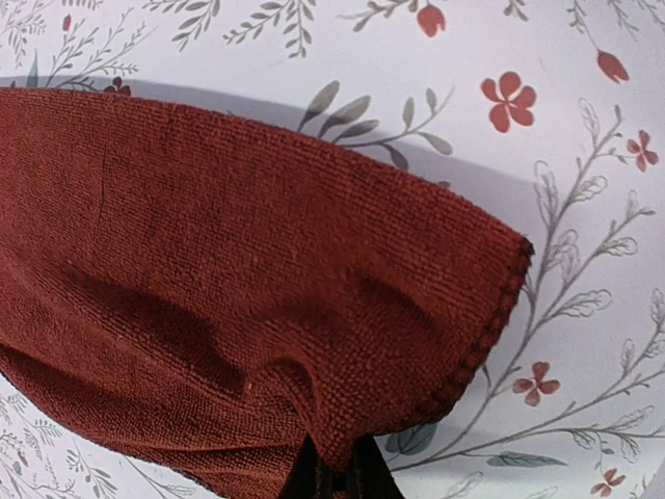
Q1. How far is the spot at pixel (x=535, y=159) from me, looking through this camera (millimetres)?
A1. 81

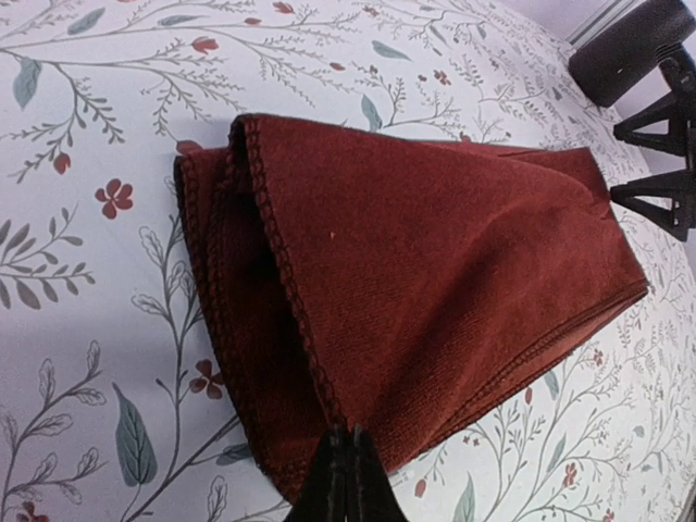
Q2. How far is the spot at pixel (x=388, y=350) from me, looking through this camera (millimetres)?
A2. 125

